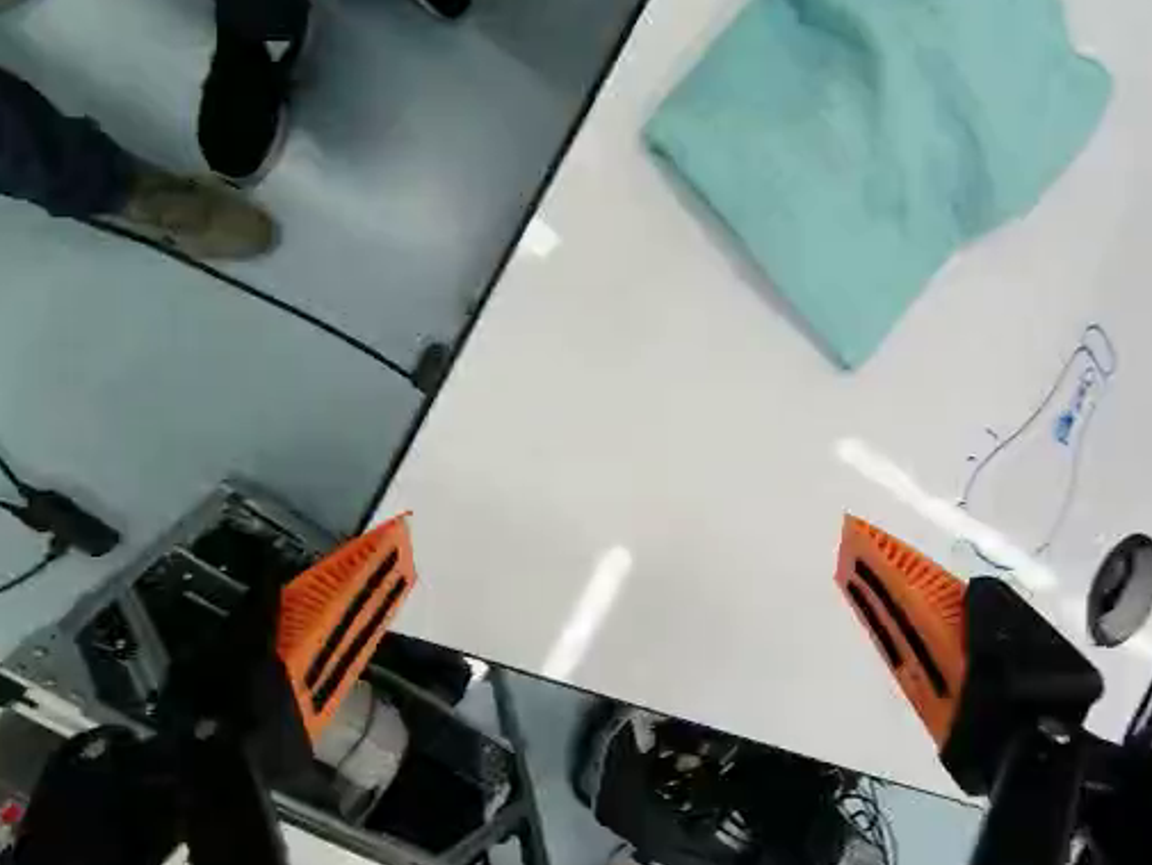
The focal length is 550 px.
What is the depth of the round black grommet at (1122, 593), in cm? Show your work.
Real size ≈ 8.7 cm
Opposite edges: (1105, 647), (1143, 534)
Size in pixels = √((1143 − 1105)² + (647 − 534)²) = 119 px
Depth = focal length × real size / size in pixels = 550 × 8.7 / 119 = 40.2 cm
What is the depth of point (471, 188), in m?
0.927
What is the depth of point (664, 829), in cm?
111.3
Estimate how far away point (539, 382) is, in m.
0.231
